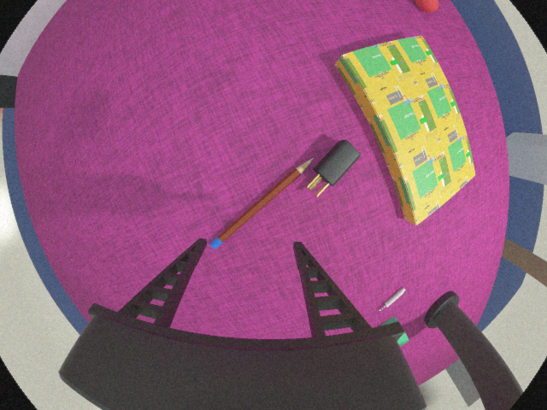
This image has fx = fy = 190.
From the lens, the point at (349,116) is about 18 cm away.
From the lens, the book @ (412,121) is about 16 cm away.
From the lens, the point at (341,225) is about 21 cm away.
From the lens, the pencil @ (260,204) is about 20 cm away.
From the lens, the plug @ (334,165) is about 17 cm away.
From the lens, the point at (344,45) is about 16 cm away.
